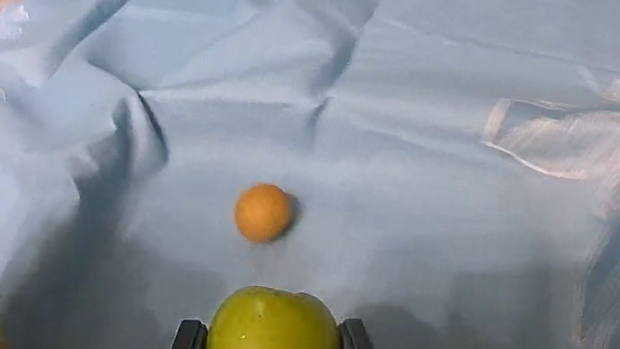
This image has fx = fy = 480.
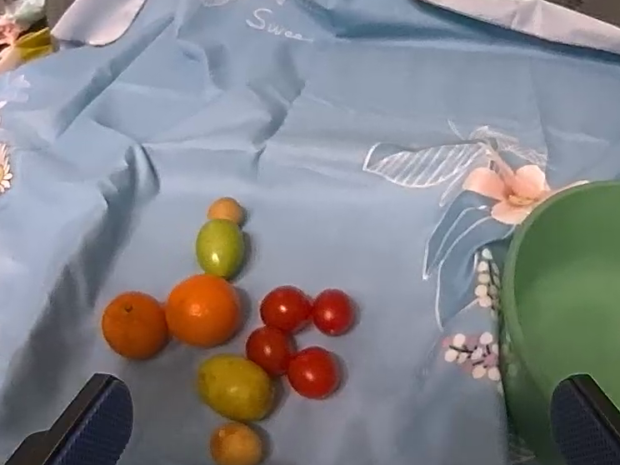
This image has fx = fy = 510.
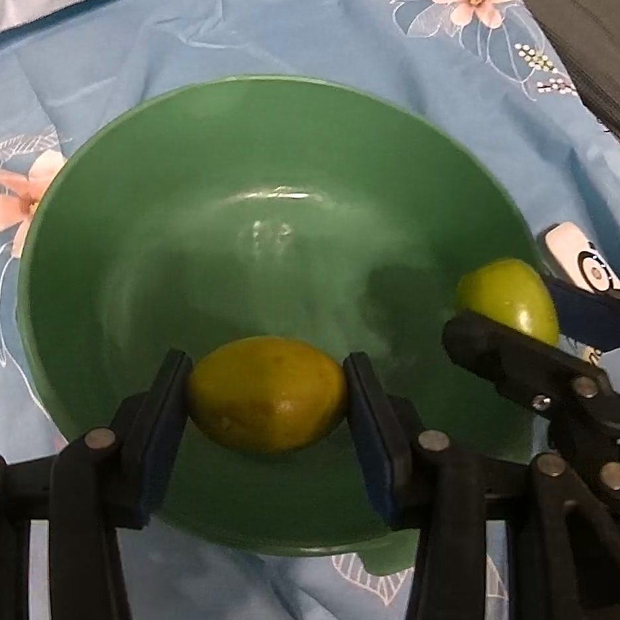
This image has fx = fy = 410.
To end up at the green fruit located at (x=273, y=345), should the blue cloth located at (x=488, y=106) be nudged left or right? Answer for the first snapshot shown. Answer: Left
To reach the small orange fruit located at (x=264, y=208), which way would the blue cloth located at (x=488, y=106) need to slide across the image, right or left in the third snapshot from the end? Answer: Left
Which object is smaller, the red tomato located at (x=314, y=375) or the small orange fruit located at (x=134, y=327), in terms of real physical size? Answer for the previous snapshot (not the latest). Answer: The red tomato
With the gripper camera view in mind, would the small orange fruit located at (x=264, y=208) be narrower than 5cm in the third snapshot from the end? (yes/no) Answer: Yes
